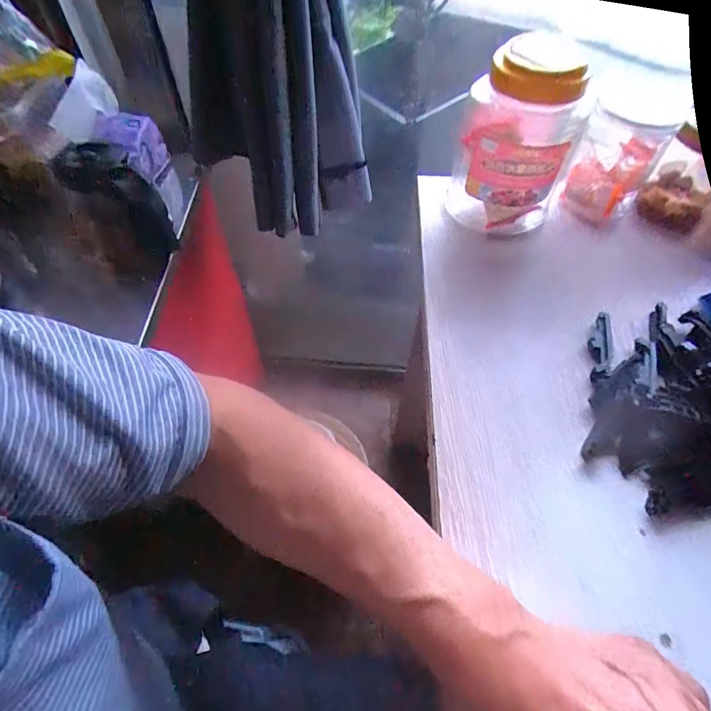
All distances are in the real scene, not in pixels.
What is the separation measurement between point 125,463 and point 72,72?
58.1cm

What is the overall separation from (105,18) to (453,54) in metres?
0.578

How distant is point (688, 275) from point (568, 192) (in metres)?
0.153

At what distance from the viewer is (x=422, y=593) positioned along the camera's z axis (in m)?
0.236

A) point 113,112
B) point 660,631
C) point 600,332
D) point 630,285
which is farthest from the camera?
point 113,112

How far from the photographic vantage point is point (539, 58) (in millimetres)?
435

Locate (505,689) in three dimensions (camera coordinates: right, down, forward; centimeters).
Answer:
(7.6, 16.9, 21.9)

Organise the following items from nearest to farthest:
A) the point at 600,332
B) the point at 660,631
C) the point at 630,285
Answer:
the point at 660,631 → the point at 600,332 → the point at 630,285

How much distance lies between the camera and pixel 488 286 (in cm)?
46.3

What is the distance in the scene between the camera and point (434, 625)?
0.233m

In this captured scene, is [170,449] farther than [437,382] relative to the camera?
No

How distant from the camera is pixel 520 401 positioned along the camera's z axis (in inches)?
15.01

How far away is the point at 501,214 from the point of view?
480 millimetres

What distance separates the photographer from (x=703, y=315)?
39.8cm

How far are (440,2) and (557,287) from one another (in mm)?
542

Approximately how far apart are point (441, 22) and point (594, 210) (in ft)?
1.578

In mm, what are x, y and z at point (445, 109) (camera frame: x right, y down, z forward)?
(192, -525, 926)

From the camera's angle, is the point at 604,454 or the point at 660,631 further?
the point at 604,454

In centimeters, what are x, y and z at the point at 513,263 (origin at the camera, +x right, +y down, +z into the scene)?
(17.5, -10.2, 48.0)

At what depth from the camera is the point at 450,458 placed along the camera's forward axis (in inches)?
13.59

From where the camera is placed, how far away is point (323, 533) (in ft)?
0.815

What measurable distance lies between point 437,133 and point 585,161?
1.887 feet

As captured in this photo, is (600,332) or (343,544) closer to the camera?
(343,544)
